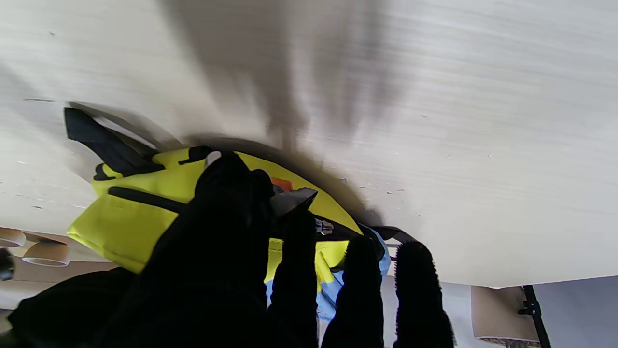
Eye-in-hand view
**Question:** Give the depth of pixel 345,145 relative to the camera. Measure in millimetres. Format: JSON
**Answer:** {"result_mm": 191}

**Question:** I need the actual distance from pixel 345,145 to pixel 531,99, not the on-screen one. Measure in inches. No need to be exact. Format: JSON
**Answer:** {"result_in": 4}

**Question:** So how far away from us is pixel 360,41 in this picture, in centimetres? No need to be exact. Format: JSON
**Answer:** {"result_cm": 12}

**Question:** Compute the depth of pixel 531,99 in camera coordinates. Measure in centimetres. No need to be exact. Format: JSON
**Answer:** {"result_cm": 13}

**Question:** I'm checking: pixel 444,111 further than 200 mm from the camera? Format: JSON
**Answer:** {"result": false}

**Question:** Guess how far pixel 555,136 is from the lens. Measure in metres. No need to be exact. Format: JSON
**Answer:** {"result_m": 0.16}

